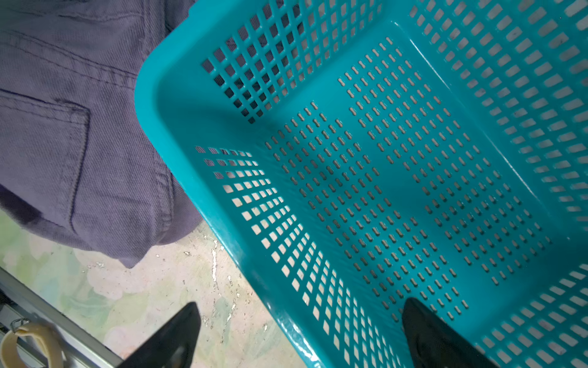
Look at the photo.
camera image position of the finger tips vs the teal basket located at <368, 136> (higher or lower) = lower
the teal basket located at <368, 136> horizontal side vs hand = right
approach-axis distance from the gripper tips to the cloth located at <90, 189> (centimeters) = 7
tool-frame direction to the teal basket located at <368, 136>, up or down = up
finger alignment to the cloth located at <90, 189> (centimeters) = left 15, up 2
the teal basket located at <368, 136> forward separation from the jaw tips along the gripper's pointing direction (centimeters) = 15
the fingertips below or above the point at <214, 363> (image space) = above
